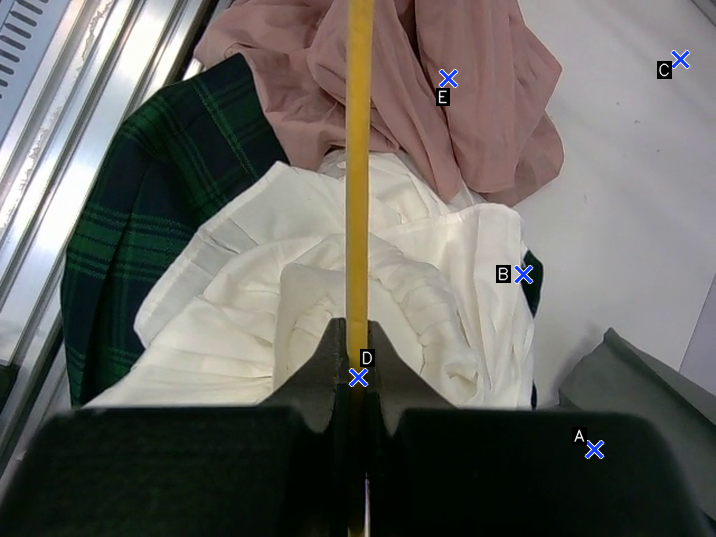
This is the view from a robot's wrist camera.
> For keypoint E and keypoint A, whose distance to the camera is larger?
Keypoint E.
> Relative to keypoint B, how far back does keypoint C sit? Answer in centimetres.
22.7 cm.
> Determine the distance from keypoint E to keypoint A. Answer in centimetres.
31.9 cm.
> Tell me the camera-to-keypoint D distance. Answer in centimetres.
9.7 cm.
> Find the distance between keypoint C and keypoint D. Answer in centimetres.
71.5 cm.
